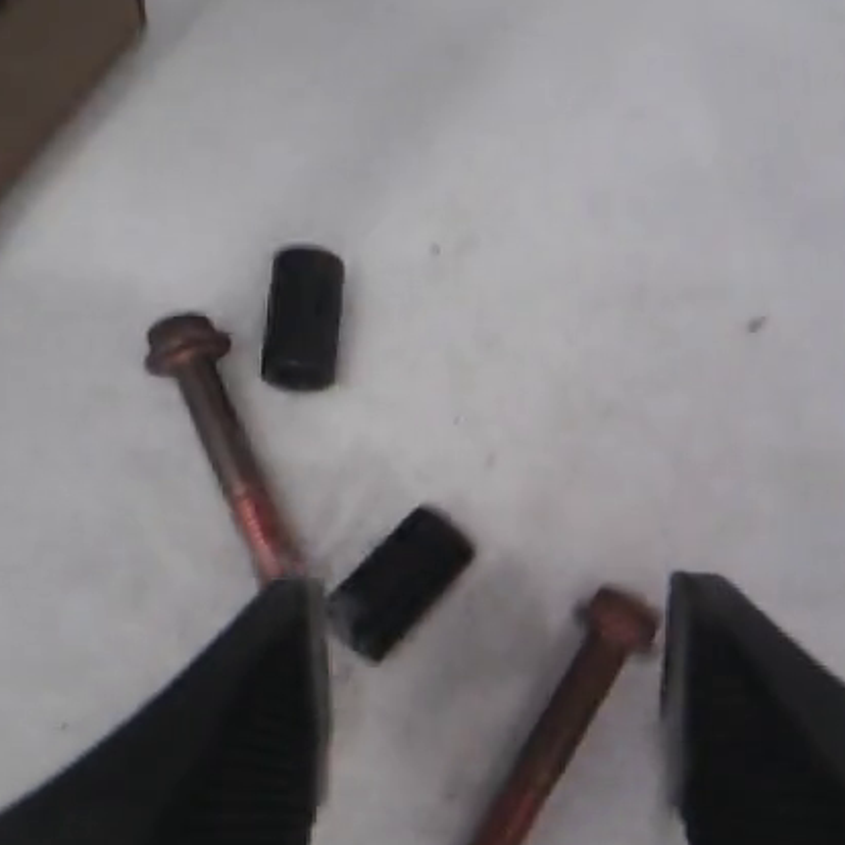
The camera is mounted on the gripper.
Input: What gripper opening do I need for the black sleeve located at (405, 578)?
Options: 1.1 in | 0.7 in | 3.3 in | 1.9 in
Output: 0.7 in
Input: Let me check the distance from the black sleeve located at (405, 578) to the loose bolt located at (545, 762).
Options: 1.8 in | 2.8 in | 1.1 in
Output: 1.8 in
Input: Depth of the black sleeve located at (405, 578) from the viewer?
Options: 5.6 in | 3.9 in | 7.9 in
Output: 7.9 in
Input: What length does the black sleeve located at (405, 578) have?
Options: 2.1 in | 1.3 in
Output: 1.3 in
